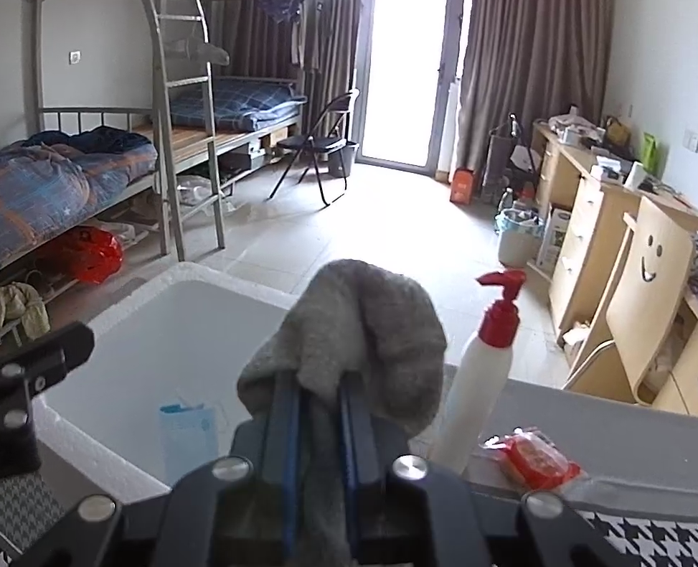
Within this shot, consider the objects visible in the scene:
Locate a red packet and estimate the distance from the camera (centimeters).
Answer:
[536, 456], 35.7 centimeters

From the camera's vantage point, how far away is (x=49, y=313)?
154.8 centimetres

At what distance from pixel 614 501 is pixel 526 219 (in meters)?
2.297

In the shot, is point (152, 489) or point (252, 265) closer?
point (152, 489)

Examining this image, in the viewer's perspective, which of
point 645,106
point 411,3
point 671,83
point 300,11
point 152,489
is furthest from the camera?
point 411,3

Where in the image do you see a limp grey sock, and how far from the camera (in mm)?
(360,341), 130 mm

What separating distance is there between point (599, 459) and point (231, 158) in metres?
2.996

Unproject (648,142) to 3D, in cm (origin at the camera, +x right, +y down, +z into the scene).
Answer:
(170.0, -76.8, 196.1)

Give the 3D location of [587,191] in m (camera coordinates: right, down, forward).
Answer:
(1.052, -0.392, 1.692)

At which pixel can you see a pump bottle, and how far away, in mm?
(482, 370), 295 mm

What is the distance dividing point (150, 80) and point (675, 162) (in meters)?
3.545

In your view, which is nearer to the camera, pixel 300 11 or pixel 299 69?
pixel 300 11

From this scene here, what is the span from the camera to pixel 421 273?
7.511 ft

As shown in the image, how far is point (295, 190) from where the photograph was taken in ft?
10.275

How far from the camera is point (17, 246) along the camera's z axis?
3.336 feet

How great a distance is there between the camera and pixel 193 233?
7.653ft

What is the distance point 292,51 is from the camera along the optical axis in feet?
10.291

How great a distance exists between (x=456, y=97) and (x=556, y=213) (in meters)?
1.653

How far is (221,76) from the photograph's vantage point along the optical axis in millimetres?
3595

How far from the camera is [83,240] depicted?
5.559ft
